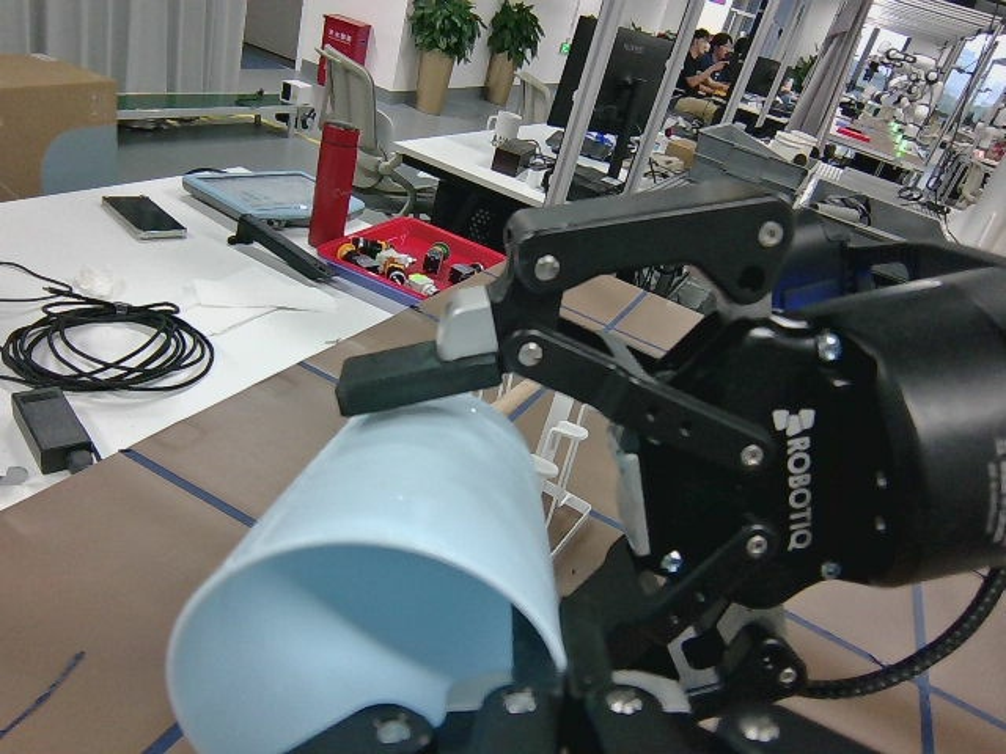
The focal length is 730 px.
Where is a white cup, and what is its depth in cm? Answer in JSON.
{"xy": [374, 588], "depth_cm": 18.8}
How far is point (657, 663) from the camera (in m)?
0.217
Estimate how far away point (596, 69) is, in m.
1.231
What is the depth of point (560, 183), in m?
1.334
